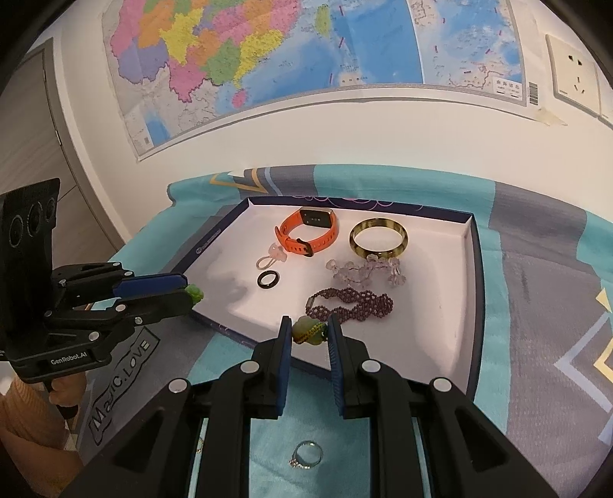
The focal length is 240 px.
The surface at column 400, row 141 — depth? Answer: Close to 255 millimetres.
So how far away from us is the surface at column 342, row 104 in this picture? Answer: The surface at column 342, row 104 sits about 254 millimetres away.
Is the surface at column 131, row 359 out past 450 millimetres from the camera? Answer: No.
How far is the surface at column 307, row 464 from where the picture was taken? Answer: Around 110 millimetres.
